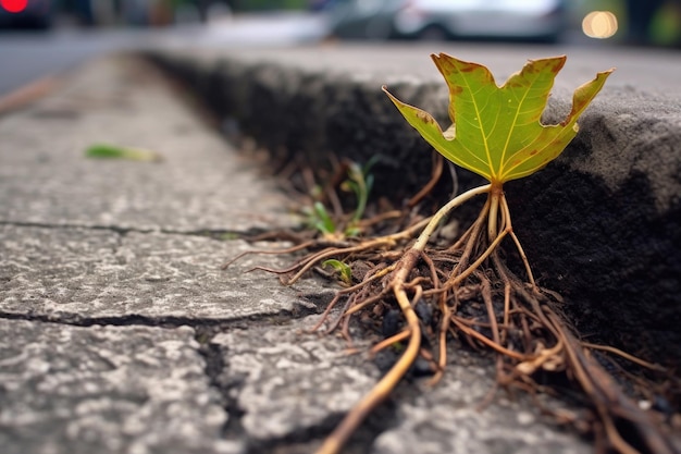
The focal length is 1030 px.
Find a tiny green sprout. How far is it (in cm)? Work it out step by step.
Pixel: (361, 198)
Edge pixels: (322, 235), (376, 158)
Apparent size = √((376 − 322)² + (235 − 158)²) = 94 px
Real size ≈ 4.7 cm
Distance = focal length × real size / apparent size = 1030 × 4.7 / 94 = 51.5 cm
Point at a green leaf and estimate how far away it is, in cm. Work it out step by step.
Pixel: (500, 117)
Edge pixels: (409, 123), (585, 108)
Apparent size = √((585 − 409)² + (123 − 108)²) = 177 px
Real size ≈ 6.7 cm
Distance = focal length × real size / apparent size = 1030 × 6.7 / 177 = 39.0 cm
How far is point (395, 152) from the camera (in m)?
0.519
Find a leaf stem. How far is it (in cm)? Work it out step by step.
Pixel: (445, 212)
Edge pixels: (411, 246), (491, 184)
Apparent size = √((491 − 411)² + (246 − 184)²) = 101 px
Real size ≈ 4.0 cm
Distance = focal length × real size / apparent size = 1030 × 4.0 / 101 = 40.8 cm
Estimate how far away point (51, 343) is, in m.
0.366
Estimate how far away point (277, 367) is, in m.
0.359
